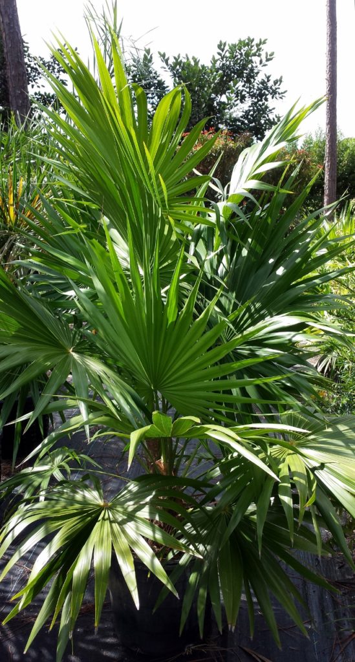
**Do you think the spot at pixel (272, 275) or the spot at pixel (7, 297) is closer to the camera?
1) the spot at pixel (7, 297)
2) the spot at pixel (272, 275)**
1

**Tell me the distance between the black nursery pot at (147, 622) and the spot at pixel (103, 171).
1) 1.4 m
2) 0.9 m
3) 2.3 m
4) 0.5 m**
1

**For this image, determine the depth of the spot at pixel (283, 136).
1) 2.6 m
2) 5.6 m**
1

**How much distance separates the camera from the black nursery pot at (147, 622)?
1) 2.5 m
2) 3.5 m
3) 5.0 m
4) 7.0 m**
1

